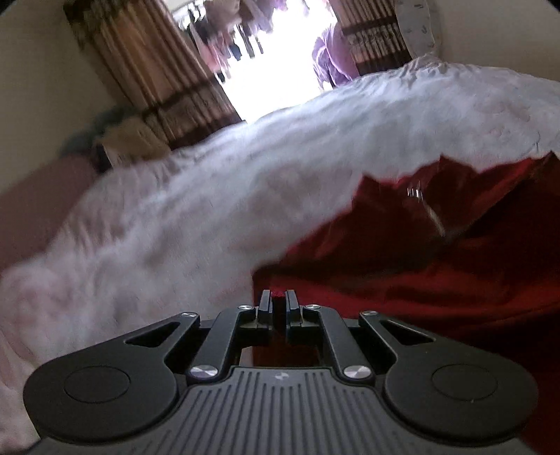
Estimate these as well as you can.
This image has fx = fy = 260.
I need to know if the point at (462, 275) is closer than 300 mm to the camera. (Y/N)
Y
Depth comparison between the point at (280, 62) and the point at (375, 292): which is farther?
the point at (280, 62)
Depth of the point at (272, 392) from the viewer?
51 mm
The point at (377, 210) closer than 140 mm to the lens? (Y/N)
N
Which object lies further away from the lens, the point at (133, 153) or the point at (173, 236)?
the point at (133, 153)
